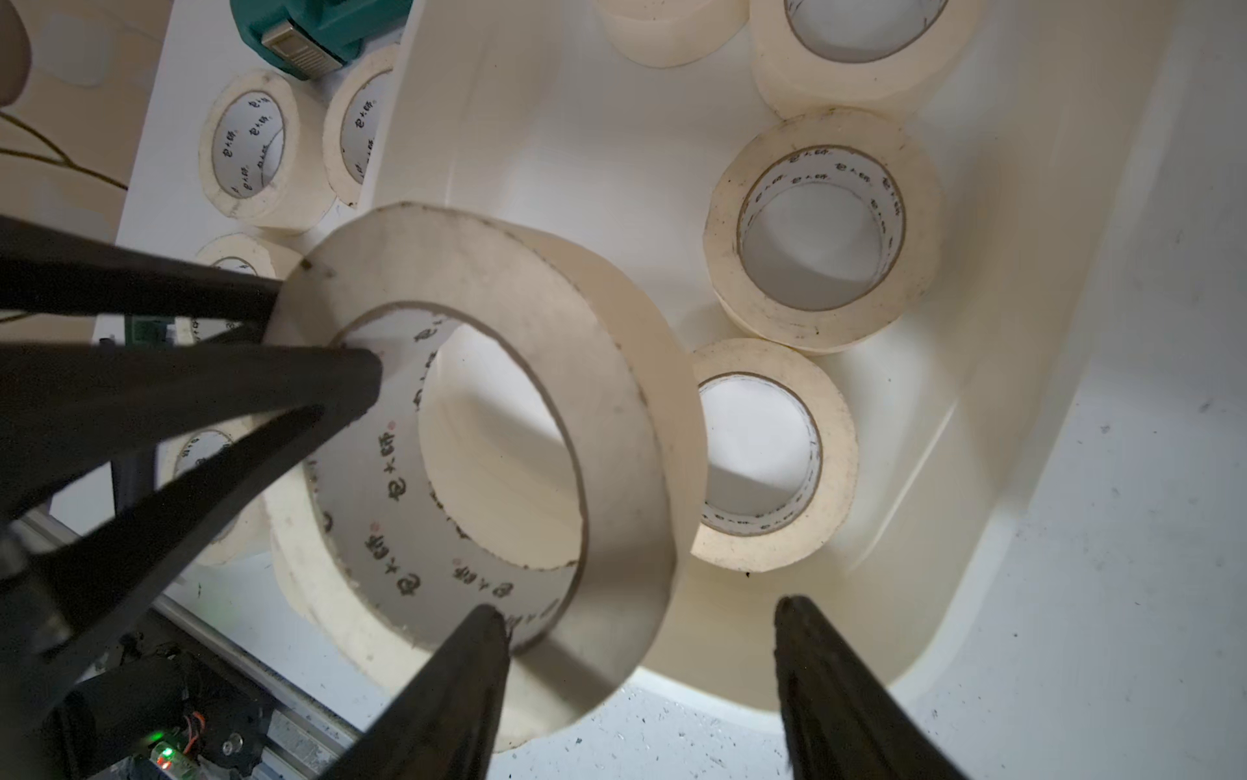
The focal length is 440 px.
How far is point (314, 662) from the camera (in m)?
0.342
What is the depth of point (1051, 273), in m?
0.172
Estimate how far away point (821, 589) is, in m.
0.238
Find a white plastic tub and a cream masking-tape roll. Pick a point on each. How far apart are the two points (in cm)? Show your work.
White plastic tub: pixel (560, 139), depth ≈ 30.2 cm
Cream masking-tape roll: pixel (262, 166), depth ≈ 37.7 cm
Gap across the image ≈ 27.2 cm
Depth gap = 37.7 - 30.2 = 7.5 cm
Total distance = sqrt(gap across the image^2 + depth gap^2) = sqrt(27.2^2 + 7.5^2) = 28.2 cm
